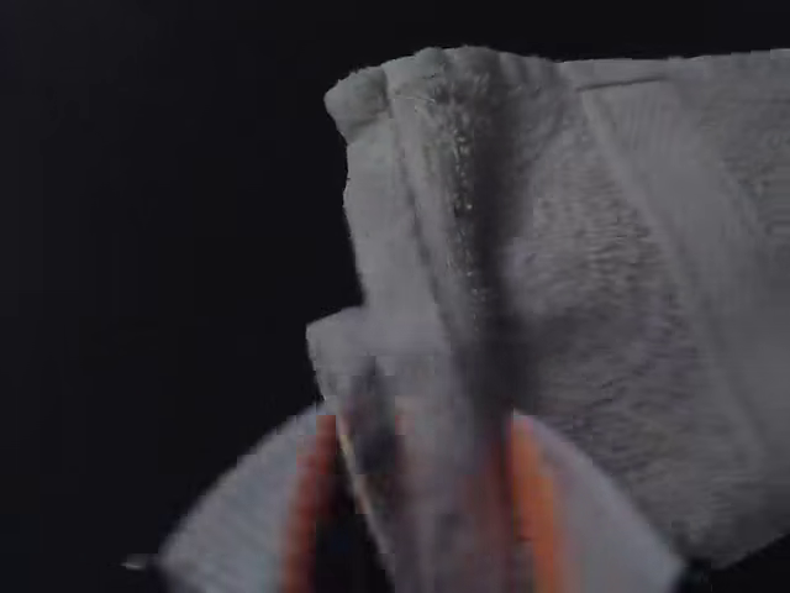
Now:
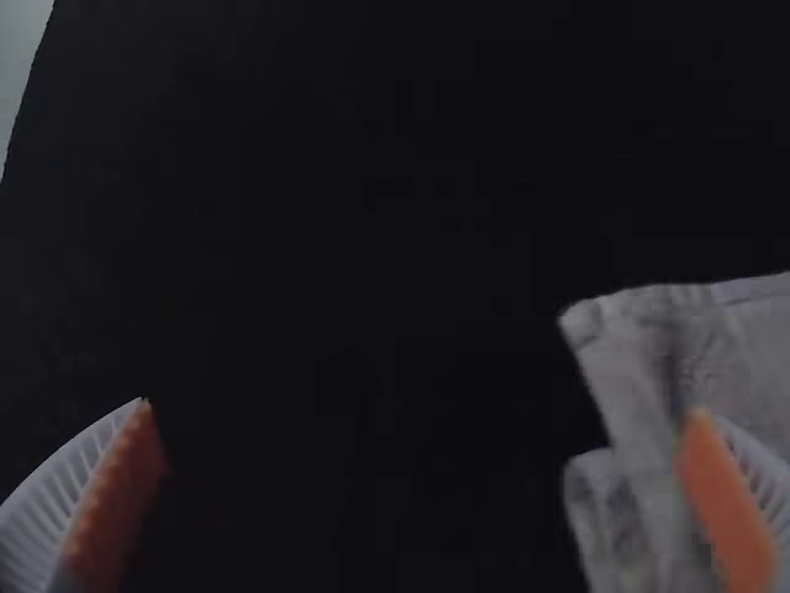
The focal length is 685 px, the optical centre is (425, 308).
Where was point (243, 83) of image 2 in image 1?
out of view
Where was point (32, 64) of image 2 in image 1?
out of view
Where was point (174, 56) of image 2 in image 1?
out of view
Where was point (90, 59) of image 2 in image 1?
out of view
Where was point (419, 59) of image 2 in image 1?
out of view
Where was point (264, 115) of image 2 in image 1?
out of view
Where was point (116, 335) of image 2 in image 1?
out of view
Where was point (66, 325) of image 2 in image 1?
out of view
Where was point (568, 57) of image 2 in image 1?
out of view
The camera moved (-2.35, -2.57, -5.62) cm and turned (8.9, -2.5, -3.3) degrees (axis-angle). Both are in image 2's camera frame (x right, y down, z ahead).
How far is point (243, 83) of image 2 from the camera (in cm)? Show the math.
Match in image 1: out of view, so can't triangulate
Estimated depth ~ 24.9 cm
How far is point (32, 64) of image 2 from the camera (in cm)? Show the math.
Match in image 1: out of view, so can't triangulate
Estimated depth ~ 26.1 cm
